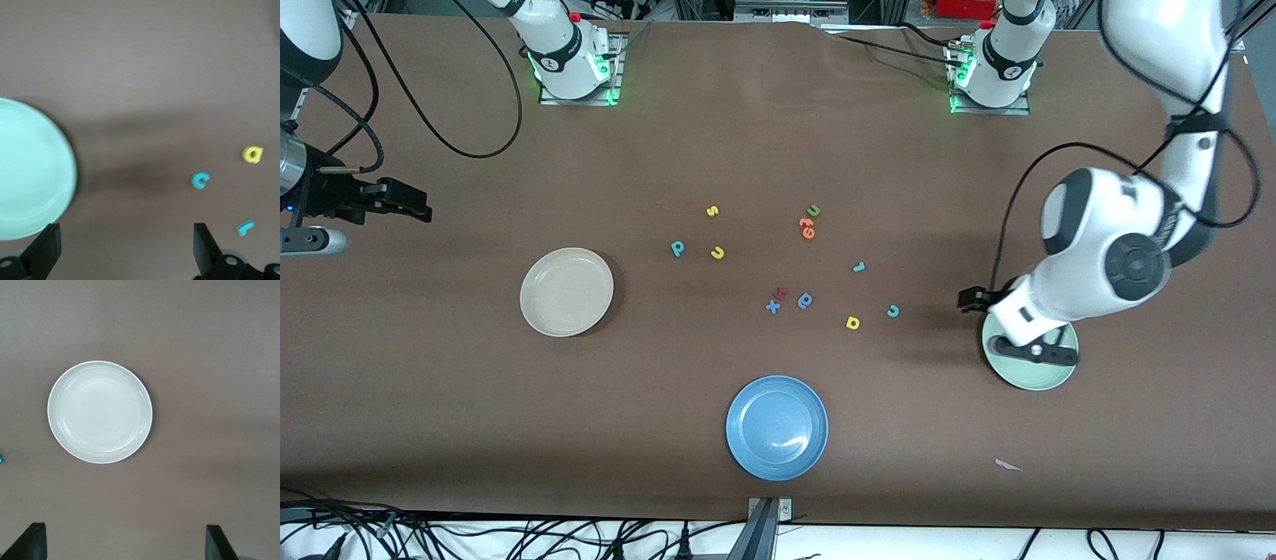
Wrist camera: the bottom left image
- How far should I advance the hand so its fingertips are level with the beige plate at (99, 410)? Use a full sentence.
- Ignoring sideways offset, the beige plate at (99, 410) is ahead of the fingertips along the gripper's axis by 38.2 centimetres.
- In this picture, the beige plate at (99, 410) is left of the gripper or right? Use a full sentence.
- To reach the beige plate at (99, 410), the hand has to go left.
